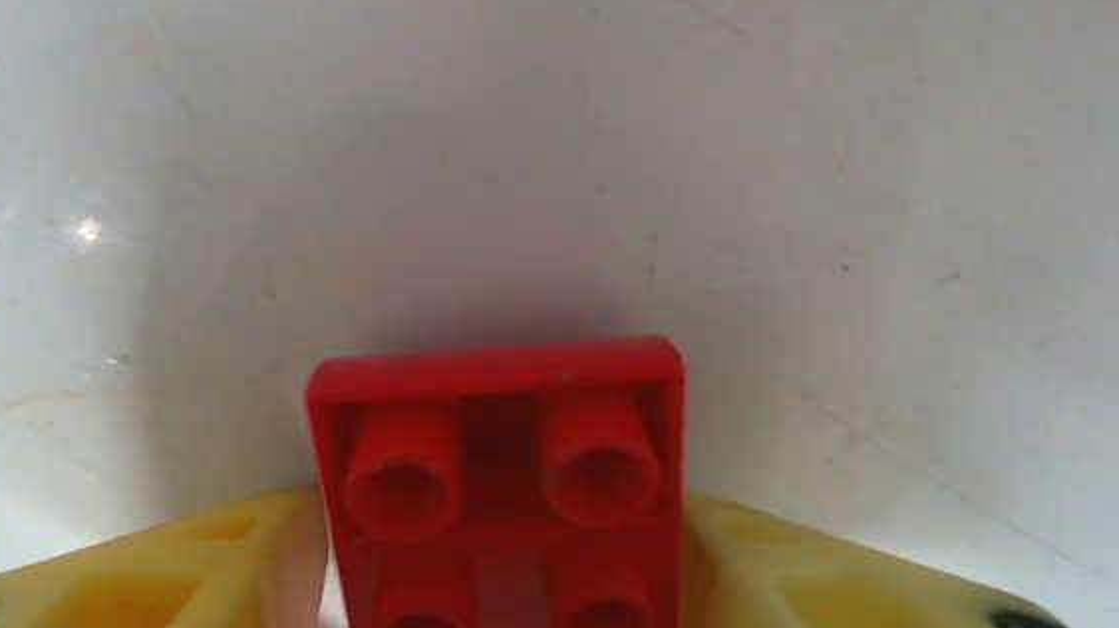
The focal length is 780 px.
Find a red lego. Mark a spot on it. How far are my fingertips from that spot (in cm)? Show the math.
Where the fingertips would meet: pixel (490, 525), depth ≈ 9.4 cm
Red lego: pixel (503, 483), depth ≈ 7.3 cm
Ahead = object depth - fingertip depth = 7.3 - 9.4 = -2.1 cm
Right of the fingertips ≈ 0.1 cm
Down from the fingertips ≈ -1.1 cm
Distance = sqrt(ahead^2 + right^2 + down^2) = sqrt((-2.1)^2 + 0.1^2 + (-1.1)^2) = 2.4 cm
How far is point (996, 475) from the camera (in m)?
0.092
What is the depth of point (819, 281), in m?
0.081
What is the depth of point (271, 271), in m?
0.080
